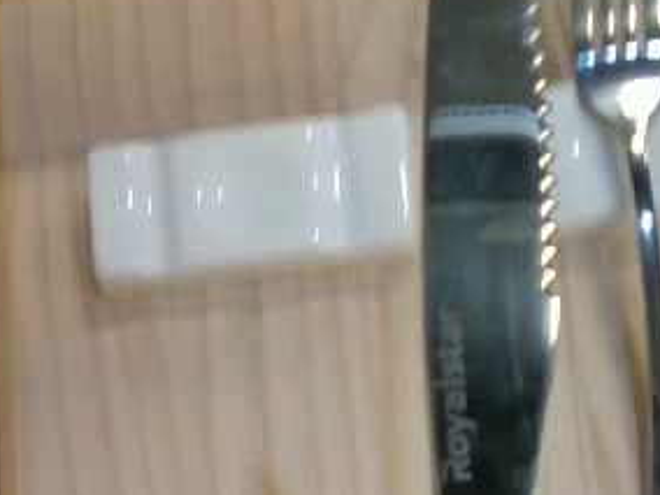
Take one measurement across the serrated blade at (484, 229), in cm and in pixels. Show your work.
Real size ≈ 1.4 cm
Edge pixels: (427, 232), (552, 227)
Size in the image = sqrt((552 - 427)^2 + (232 - 227)^2) = 125 px
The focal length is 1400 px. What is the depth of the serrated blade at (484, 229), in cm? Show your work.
Depth = focal length * real size / size in the image = 1400 * 1.4 / 125 = 15.7 cm
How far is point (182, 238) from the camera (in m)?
0.446
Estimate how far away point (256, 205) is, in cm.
44.4
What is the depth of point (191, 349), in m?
0.454
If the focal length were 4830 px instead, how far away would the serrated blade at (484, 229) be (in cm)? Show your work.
Depth = focal length * real size / size in the image = 4830 * 1.4 / 125 = 54.1 cm
